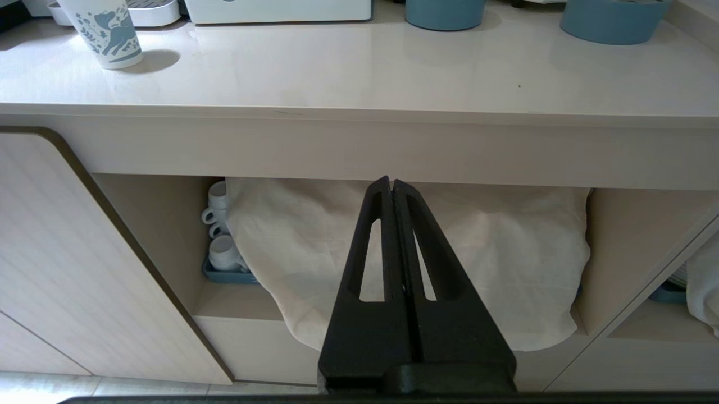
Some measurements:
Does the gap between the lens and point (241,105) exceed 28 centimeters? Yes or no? Yes
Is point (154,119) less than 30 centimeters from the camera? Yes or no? No
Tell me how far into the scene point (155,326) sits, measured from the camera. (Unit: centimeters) 76.5 centimeters
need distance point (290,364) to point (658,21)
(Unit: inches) 37.2 inches
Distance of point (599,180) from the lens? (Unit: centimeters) 42.9 centimeters
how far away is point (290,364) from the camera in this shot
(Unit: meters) 0.896 meters
